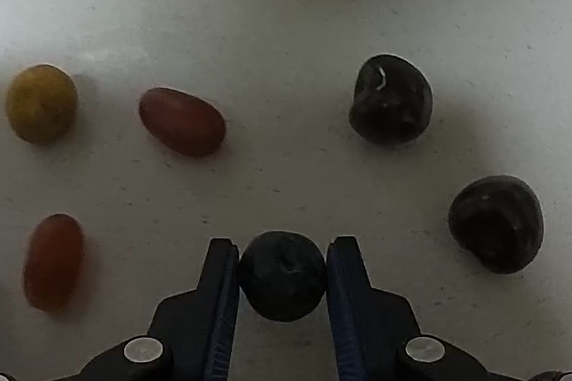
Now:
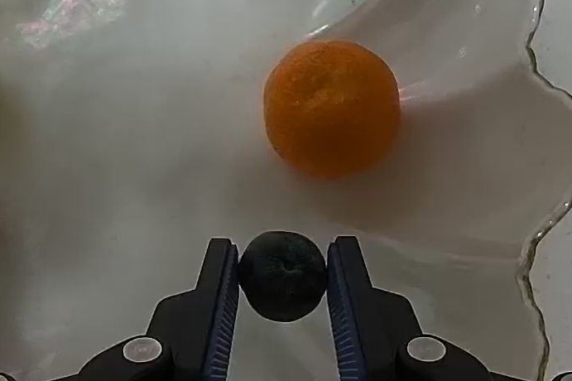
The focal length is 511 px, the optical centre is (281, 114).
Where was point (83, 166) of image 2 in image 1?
out of view
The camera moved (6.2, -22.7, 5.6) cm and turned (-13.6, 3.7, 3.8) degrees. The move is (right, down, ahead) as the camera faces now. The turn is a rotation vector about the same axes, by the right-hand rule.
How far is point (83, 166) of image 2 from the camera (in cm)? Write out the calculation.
Match in image 1: out of view, so can't triangulate
Depth by eye ≈ 18.1 cm
